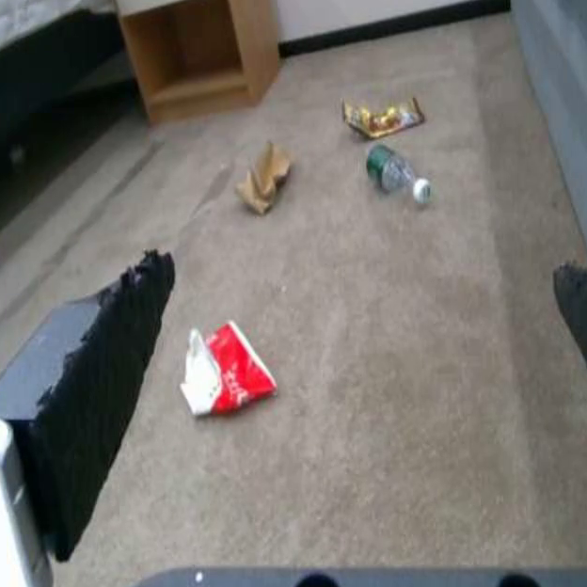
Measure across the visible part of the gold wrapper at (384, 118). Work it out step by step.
Actual size ≈ 19.7 cm
Opposite edges: (345, 121), (423, 116)
Size in the image = √((423 − 345)² + (121 − 116)²) = 78 px
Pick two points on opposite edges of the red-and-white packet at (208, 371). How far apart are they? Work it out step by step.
Actual size ≈ 11.2 cm
Opposite edges: (182, 383), (255, 352)
Size in the image = √((255 − 182)² + (383 − 352)²) = 79 px
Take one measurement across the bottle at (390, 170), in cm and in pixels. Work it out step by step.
Actual size ≈ 15.3 cm
Opposite edges: (368, 151), (427, 203)
Size in the image = √((427 − 368)² + (203 − 151)²) = 79 px
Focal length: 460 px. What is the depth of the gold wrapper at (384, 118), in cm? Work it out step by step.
Depth = focal length × actual size ÷ size in the image = 460 × 19.7 ÷ 78 = 116.2 cm
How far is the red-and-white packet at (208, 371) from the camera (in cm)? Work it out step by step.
Depth = focal length × actual size ÷ size in the image = 460 × 11.2 ÷ 79 = 65.2 cm
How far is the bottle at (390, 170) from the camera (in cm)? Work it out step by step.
Depth = focal length × actual size ÷ size in the image = 460 × 15.3 ÷ 79 = 89.1 cm
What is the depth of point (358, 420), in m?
0.57
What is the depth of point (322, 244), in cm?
85.6
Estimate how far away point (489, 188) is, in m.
0.85
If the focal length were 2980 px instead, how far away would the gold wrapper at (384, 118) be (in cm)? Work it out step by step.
Depth = focal length × actual size ÷ size in the image = 2980 × 19.7 ÷ 78 = 752.6 cm
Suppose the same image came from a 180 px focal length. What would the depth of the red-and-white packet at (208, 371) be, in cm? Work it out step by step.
Depth = focal length × actual size ÷ size in the image = 180 × 11.2 ÷ 79 = 25.5 cm
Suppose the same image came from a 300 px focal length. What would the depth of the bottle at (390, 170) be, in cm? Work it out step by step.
Depth = focal length × actual size ÷ size in the image = 300 × 15.3 ÷ 79 = 58.1 cm
